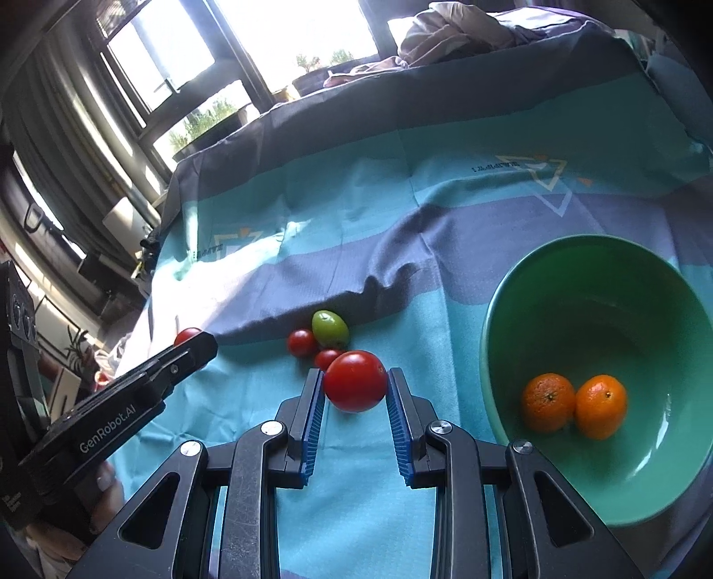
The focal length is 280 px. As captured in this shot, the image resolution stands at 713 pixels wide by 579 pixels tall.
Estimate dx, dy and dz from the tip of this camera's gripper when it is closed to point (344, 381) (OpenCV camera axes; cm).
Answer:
(-0.6, -0.5, -1.9)

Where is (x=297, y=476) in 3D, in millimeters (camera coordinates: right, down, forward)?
(-16, 48, 65)

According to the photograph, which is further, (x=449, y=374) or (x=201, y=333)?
(x=449, y=374)

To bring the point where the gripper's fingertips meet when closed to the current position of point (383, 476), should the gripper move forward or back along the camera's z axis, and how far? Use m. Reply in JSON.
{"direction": "forward", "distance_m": 0.054}

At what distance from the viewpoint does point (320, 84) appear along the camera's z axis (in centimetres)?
95.5

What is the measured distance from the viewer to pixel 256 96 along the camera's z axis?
860mm

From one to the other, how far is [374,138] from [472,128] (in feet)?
0.64

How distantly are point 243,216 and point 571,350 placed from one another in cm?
60.1

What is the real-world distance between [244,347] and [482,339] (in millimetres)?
273

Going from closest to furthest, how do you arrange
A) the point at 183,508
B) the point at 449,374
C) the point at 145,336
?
the point at 183,508 → the point at 449,374 → the point at 145,336

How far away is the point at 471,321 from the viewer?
23.8 cm

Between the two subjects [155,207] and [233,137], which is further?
[155,207]

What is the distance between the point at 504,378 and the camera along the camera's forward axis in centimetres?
17.6

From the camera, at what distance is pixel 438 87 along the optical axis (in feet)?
1.27

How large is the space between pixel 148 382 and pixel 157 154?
1.54 metres

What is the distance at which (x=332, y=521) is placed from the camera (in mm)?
169

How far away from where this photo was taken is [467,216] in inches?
12.91

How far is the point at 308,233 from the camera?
1.452ft

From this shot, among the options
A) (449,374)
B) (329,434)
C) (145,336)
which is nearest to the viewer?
(449,374)

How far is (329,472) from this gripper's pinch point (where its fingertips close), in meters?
0.13

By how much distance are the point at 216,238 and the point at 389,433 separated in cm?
54.5

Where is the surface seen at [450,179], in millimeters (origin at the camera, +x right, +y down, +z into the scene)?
(156, -207, 397)

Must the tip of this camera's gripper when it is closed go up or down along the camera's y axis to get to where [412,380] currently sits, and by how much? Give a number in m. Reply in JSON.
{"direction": "down", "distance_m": 0.028}

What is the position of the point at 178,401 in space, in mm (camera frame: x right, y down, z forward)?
(-246, 134, 309)

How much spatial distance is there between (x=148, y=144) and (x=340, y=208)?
1.32 m

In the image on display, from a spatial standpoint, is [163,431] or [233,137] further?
[233,137]

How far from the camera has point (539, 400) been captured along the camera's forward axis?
0.474 feet
